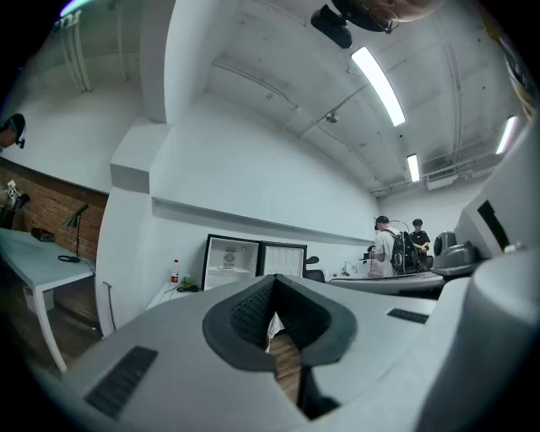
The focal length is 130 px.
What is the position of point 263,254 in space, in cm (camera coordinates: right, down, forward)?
(-6.1, 30.0, 93.6)

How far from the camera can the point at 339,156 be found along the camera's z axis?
234.0 cm

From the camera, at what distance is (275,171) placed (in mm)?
1542

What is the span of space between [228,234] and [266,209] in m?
0.478

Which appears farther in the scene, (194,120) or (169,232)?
(194,120)

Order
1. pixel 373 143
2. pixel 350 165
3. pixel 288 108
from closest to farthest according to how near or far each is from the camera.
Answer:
pixel 288 108, pixel 373 143, pixel 350 165

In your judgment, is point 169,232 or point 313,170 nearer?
point 169,232

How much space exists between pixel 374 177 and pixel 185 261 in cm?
403.7

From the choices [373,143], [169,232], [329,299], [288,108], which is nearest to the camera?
[329,299]

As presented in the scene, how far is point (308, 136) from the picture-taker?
197.9 centimetres

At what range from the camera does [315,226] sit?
5.726ft

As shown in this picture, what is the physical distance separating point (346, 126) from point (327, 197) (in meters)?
1.323

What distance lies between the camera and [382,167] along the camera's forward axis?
255.6cm

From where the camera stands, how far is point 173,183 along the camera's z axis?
931mm

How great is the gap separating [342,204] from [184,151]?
102.47 inches

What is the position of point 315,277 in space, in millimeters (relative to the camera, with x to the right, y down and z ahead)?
(545, 785, 1460)

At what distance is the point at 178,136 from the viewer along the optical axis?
38.79 inches

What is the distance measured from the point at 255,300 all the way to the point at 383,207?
17.473ft

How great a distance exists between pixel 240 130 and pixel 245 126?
0.135 meters

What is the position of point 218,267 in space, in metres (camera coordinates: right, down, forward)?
(-0.413, 0.410, 0.898)

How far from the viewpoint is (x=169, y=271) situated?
884mm

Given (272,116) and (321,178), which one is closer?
(272,116)

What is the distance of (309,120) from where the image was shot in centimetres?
163.3
